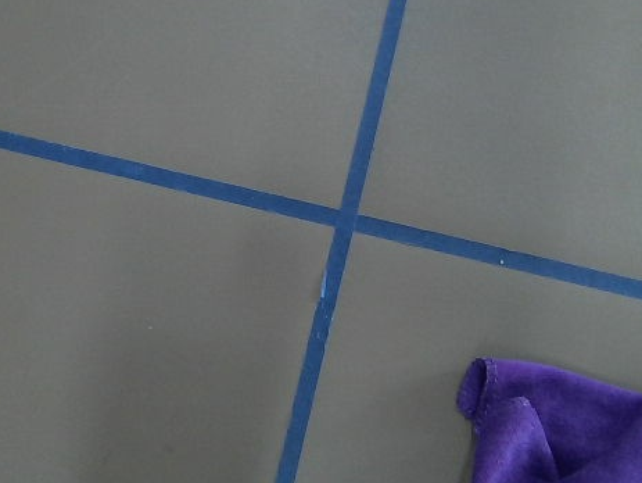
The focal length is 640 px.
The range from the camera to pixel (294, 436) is 34 centimetres.
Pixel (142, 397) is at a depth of 34 centimetres.
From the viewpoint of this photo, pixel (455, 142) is 36 centimetres away.
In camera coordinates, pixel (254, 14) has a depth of 37 centimetres.
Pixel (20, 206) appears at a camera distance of 35 centimetres.
